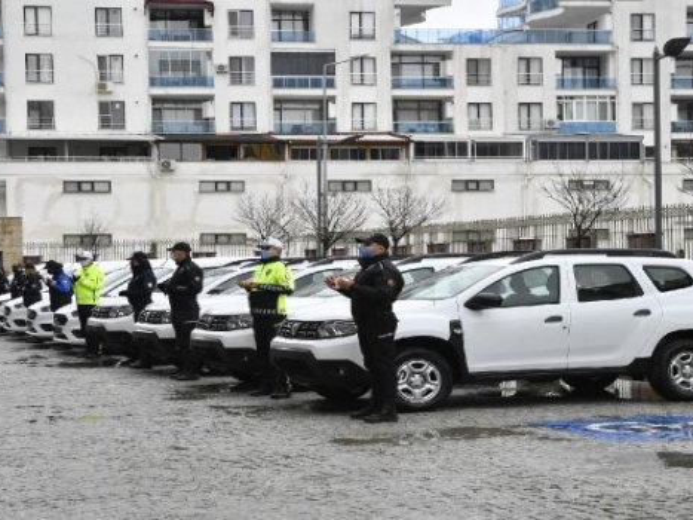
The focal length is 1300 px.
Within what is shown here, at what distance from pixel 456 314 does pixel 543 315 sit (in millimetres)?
976

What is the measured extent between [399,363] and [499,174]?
6064 centimetres

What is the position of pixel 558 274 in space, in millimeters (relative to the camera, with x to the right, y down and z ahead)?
(2240, 149, 13834)

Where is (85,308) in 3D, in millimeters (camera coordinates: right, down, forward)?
(-4561, 842, 22647)

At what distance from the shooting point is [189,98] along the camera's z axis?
7353cm

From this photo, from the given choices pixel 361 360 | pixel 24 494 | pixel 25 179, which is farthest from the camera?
pixel 25 179

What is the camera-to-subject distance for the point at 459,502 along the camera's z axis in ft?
26.8

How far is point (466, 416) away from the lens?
1287 cm

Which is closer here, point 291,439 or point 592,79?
point 291,439

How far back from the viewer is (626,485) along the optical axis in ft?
28.8

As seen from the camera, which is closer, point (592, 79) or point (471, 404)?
point (471, 404)

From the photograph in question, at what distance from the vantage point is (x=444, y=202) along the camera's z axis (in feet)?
235

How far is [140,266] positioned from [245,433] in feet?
28.3

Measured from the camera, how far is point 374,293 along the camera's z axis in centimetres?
1222

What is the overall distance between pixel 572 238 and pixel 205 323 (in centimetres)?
1959

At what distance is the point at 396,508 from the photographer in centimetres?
799

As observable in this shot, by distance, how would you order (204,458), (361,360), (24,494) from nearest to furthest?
(24,494)
(204,458)
(361,360)

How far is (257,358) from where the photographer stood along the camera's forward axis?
15.6m

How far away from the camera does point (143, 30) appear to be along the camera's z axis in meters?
72.5

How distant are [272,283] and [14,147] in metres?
58.8

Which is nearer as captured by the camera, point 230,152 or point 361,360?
point 361,360

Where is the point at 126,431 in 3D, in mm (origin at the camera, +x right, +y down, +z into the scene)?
(-2026, 1581, 11972)

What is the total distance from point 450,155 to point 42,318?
50.4 metres
